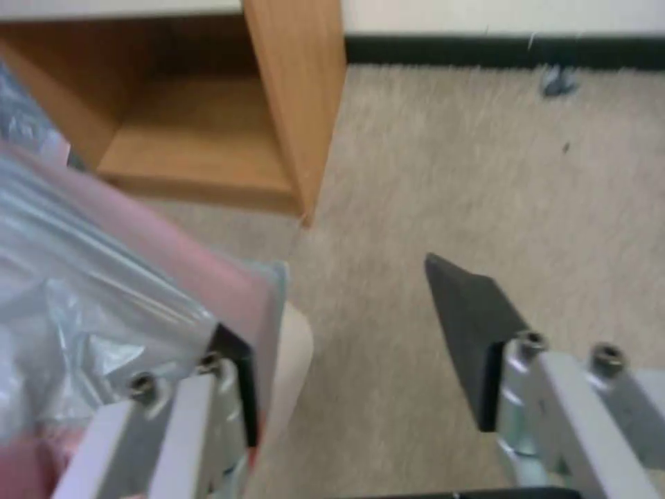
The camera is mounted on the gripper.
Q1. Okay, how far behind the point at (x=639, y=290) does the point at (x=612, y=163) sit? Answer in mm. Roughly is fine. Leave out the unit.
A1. 82

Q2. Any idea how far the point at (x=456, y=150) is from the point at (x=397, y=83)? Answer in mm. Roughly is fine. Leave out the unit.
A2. 167

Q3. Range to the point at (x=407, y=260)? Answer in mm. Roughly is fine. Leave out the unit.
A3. 514

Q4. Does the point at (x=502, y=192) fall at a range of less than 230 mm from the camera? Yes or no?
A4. No

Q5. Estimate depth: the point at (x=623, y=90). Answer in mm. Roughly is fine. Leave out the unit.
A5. 577

